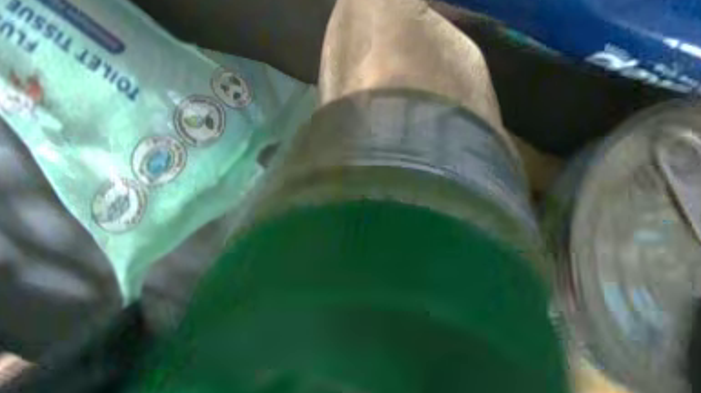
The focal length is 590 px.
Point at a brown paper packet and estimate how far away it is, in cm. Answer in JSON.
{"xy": [403, 60], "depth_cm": 13.6}
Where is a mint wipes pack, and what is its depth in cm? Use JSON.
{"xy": [50, 80], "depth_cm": 15.1}
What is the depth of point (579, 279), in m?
0.129
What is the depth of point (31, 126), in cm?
15.1
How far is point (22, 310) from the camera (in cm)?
21.0
